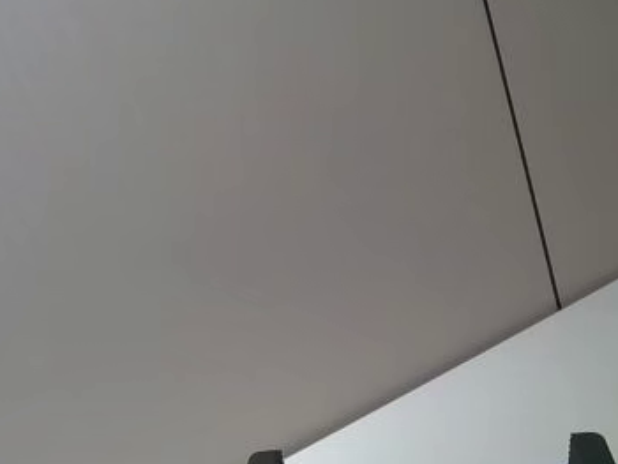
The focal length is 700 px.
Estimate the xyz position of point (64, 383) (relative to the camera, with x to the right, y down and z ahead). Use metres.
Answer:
(-0.161, 0.101, 0.482)

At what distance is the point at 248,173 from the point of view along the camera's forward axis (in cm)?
50.8

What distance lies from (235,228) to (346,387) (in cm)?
16.0

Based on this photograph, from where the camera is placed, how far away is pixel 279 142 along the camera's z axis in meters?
0.51

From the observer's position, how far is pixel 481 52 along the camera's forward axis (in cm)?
55.6

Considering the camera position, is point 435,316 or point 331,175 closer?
point 331,175

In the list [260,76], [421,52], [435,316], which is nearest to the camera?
[260,76]

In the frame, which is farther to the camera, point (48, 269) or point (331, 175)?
point (331, 175)

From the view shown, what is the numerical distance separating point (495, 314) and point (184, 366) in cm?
26.8

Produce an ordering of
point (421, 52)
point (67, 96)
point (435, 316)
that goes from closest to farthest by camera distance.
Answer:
point (67, 96)
point (421, 52)
point (435, 316)

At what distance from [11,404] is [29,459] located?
4.0cm

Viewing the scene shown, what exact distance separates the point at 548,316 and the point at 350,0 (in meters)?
0.33

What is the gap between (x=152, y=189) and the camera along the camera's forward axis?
1.597ft

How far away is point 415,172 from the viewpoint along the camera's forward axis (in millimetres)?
553

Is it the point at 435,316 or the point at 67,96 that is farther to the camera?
the point at 435,316

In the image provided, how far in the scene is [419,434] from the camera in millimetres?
514

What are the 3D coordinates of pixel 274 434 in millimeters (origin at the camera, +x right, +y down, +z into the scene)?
(-25, 157, 543)

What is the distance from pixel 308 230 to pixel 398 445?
0.17m

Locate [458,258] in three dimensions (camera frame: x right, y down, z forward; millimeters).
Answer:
(126, 22, 579)

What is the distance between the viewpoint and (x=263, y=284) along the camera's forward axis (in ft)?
1.72

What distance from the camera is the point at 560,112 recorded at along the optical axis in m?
0.59

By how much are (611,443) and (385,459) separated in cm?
15.8

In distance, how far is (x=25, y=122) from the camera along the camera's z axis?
45.6 centimetres
